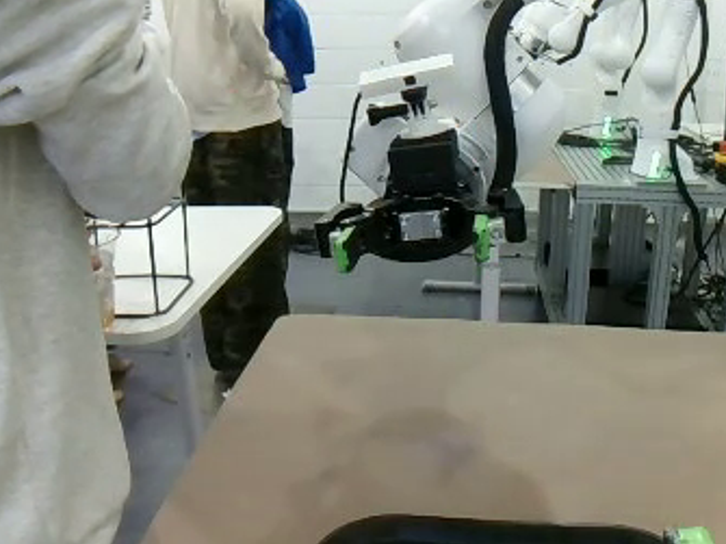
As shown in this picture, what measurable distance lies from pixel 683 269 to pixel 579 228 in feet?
1.446

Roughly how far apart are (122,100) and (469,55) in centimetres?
27.6

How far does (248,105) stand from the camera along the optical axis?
2.153m

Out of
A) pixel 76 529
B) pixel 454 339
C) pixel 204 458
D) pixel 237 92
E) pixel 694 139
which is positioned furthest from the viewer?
pixel 694 139

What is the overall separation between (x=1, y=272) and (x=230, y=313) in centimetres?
180.7

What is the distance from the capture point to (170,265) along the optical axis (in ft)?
3.538

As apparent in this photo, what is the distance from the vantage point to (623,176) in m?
2.298

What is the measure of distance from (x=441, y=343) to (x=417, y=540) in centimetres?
34.9

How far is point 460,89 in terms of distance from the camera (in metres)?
0.602

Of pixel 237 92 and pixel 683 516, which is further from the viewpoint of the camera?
pixel 237 92

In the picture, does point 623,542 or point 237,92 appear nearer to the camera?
point 623,542

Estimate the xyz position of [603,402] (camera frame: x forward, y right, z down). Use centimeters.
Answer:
(72.9, 23.2, 12.5)

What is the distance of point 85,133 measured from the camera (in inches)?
17.45

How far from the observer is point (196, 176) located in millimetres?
2192

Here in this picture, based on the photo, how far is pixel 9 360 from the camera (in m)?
0.446

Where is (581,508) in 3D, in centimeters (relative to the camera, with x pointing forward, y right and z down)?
(57.0, 16.7, 18.2)

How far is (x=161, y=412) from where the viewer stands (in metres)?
2.317

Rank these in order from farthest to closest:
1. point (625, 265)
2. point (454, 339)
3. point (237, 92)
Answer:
point (625, 265) → point (237, 92) → point (454, 339)

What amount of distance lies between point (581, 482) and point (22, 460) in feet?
1.391

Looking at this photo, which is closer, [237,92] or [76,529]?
[76,529]

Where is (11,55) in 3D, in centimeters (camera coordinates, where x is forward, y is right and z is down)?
(38.1, -18.8, -11.6)

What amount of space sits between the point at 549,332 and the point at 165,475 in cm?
141.3

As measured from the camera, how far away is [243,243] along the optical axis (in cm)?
118.1
